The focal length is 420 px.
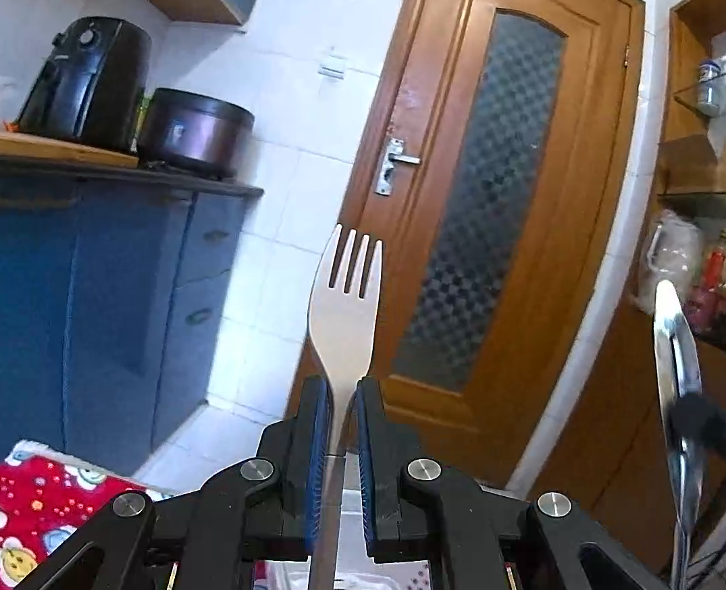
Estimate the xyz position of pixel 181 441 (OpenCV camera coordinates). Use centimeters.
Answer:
(-56.5, 46.7, 116.7)

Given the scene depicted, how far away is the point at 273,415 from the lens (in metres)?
1.428

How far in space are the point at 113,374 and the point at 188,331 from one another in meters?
0.359

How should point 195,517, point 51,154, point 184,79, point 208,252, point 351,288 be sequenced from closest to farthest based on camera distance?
point 195,517 < point 351,288 < point 51,154 < point 208,252 < point 184,79

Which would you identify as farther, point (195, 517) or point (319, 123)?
point (319, 123)

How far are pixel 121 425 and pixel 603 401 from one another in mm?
1279

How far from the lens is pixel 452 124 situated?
1197mm

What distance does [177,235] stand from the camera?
85.6 centimetres

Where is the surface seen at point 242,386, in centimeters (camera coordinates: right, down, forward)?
(-42.2, 32.6, 140.8)

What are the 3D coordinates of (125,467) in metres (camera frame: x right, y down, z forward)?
(-0.594, 0.445, 0.870)

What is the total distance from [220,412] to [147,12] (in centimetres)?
142.1

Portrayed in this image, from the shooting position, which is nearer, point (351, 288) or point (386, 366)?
point (351, 288)

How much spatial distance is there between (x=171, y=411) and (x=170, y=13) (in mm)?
1318

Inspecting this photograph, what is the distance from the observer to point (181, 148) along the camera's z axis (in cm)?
94.0

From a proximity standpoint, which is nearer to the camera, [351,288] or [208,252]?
[351,288]

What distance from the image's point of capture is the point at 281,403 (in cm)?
141.7

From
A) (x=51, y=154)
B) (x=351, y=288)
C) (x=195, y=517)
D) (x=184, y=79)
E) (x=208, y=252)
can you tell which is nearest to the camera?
(x=195, y=517)

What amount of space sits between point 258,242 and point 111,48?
784 mm

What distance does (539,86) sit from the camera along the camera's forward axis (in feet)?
3.790

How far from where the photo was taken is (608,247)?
4.036ft

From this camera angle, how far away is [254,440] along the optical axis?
1324 millimetres

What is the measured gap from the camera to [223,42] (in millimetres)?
1171

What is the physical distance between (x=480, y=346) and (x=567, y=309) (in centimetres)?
32.4
